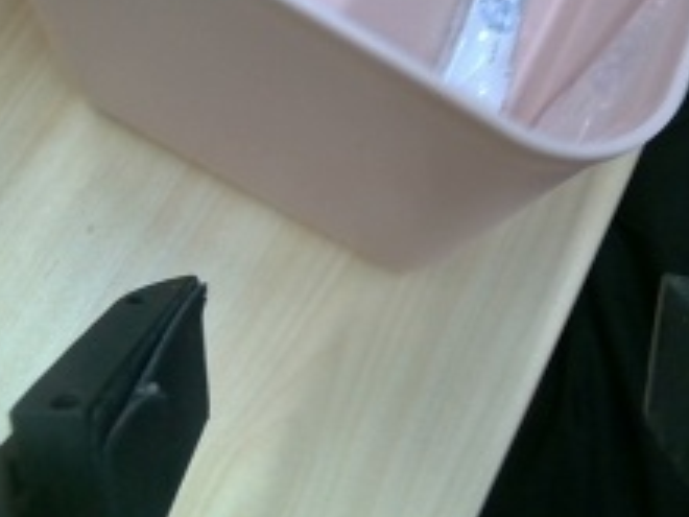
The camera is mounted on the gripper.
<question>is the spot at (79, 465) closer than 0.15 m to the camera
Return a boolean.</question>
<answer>True</answer>
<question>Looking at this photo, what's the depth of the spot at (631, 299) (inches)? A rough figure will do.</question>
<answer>14 in, roughly.</answer>
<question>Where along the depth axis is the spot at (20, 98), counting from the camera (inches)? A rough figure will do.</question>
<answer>I'd say 9 in.</answer>
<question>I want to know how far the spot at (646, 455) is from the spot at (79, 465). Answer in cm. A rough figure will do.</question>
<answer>I get 32 cm.</answer>
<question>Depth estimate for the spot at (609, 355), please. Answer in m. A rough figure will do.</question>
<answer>About 0.34 m from the camera.</answer>
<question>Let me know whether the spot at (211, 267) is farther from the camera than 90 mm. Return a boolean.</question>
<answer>True</answer>
